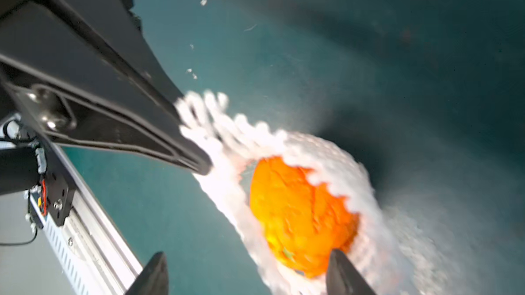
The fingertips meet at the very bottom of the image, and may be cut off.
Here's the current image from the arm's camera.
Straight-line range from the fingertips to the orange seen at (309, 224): 4.6 cm.
